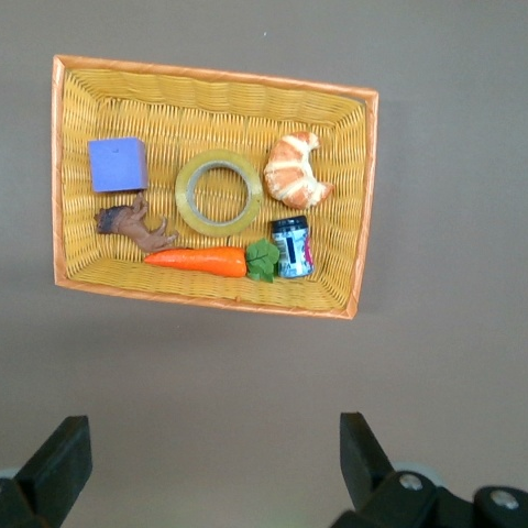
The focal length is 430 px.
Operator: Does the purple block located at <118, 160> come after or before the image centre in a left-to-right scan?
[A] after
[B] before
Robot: B
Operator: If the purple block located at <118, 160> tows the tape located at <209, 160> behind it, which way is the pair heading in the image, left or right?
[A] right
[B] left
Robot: B
